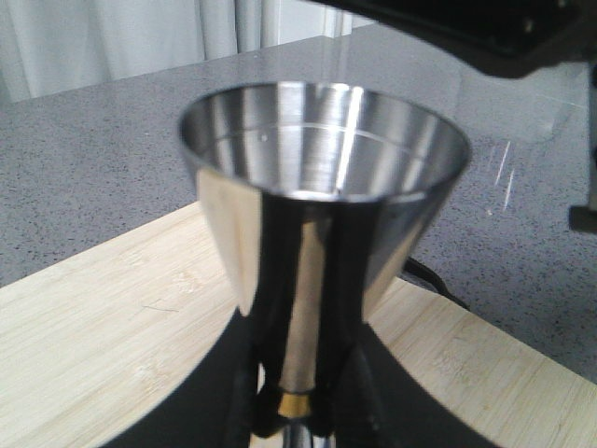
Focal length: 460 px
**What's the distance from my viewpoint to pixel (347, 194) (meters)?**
0.105

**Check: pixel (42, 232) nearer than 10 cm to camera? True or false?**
false

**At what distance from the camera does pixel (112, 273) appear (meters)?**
0.277

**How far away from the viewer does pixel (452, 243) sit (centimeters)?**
34.7

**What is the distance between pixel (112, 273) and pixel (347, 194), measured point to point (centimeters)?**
21.6

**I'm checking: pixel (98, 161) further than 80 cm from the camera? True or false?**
false

